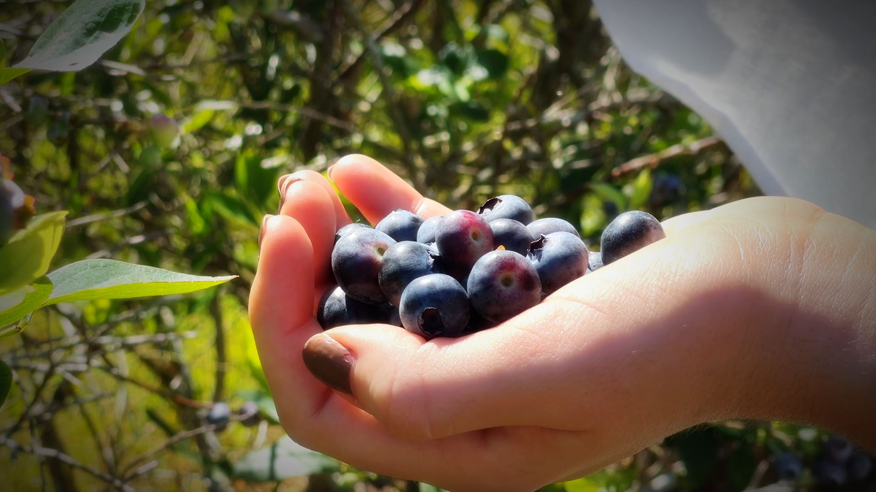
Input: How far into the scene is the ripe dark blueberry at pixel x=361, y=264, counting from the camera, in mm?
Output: 157 mm
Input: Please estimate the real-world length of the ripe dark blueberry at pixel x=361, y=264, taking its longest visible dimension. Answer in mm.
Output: 15 mm
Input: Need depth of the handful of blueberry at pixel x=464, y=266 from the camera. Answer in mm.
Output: 158 mm
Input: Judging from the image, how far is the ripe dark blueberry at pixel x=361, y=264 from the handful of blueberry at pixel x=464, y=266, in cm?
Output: 2.1 cm
